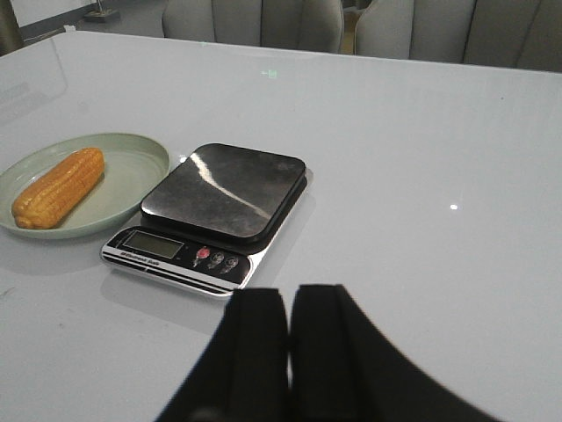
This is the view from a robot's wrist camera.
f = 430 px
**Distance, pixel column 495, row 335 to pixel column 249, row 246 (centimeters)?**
21.5 centimeters

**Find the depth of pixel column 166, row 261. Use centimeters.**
38.6 centimeters

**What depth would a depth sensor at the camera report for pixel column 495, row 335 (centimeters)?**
34.8 centimeters

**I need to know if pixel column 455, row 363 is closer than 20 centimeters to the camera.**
No

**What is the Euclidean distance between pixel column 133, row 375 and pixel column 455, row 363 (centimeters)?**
24.3 centimeters

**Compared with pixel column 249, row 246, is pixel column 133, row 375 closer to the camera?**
Yes

